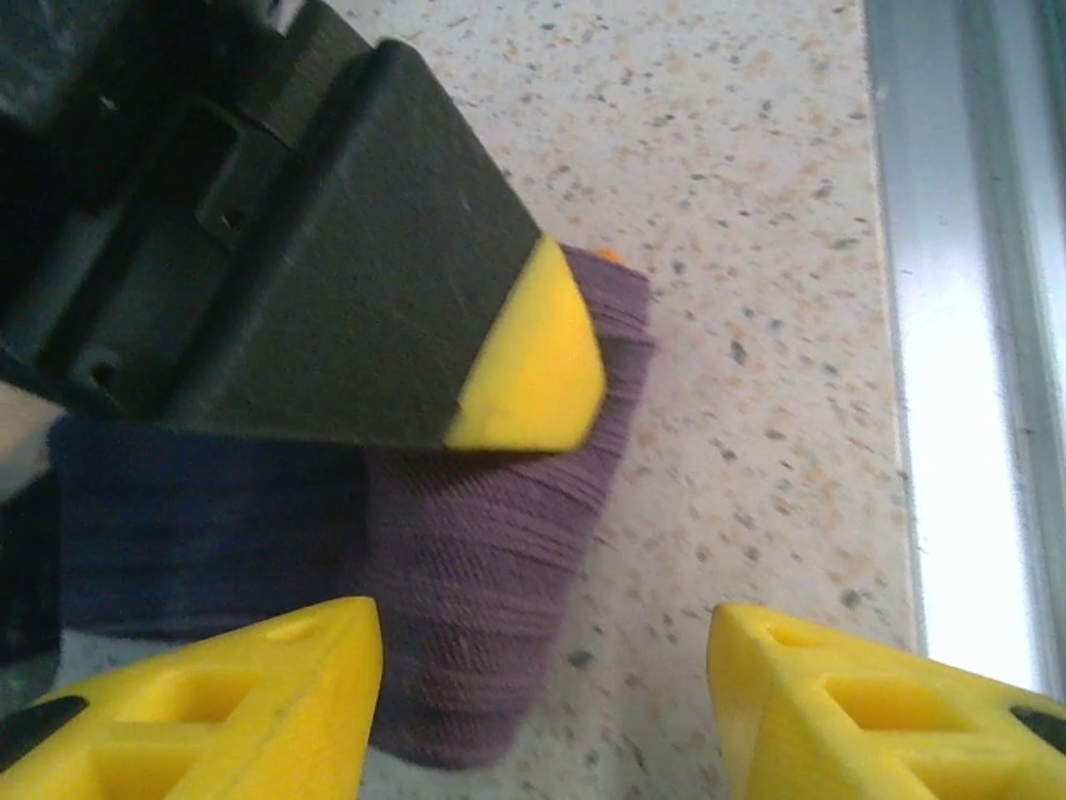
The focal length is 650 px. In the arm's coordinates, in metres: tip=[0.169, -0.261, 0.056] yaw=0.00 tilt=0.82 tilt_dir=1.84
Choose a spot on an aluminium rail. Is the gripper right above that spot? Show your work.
Aluminium rail: pixel (975, 332)
Where the gripper would land: (604, 629)
Gap right in the image ≈ 0.077 m
Gap up in the image ≈ 0.056 m
Image right, in the arm's axes = (cos(yaw), sin(yaw)) = (cos(0.00), sin(0.00)) = (1.000, 0.000)
Image up, in the arm's axes = (-sin(yaw), cos(yaw)) = (0.000, 1.000)
Move = gap right × image right + gap up × image up = 0.077 × (1.000, 0.000) + 0.056 × (0.000, 1.000) = (0.077, 0.056) m
Target = tip + move = (0.169, -0.261) + (0.077, 0.056) = (0.246, -0.205) m
Length of the move = √(0.077² + 0.056²) = 0.095 m
Lined up (within 0.02 m)? 0.095 ≥ 0.02, so no
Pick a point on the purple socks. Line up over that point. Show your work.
Purple socks: pixel (483, 550)
Where the gripper would land: (604, 629)
Gap right in the image ≈ -0.013 m
Gap up in the image ≈ 0.013 m
Image right, in the arm's axes = (cos(yaw), sin(yaw)) = (cos(0.00), sin(0.00)) = (1.000, 0.000)
Image up, in the arm's axes = (-sin(yaw), cos(yaw)) = (0.000, 1.000)
Move = gap right × image right + gap up × image up = -0.013 × (1.000, 0.000) + 0.013 × (0.000, 1.000) = (-0.013, 0.013) m
Target = tip + move = (0.169, -0.261) + (-0.013, 0.013) = (0.156, -0.248) m
Length of the move = √((-0.013)² + 0.013²) = 0.018 m
Lined up before moving (within 0.02 m)? 0.018 < 0.02, so yes
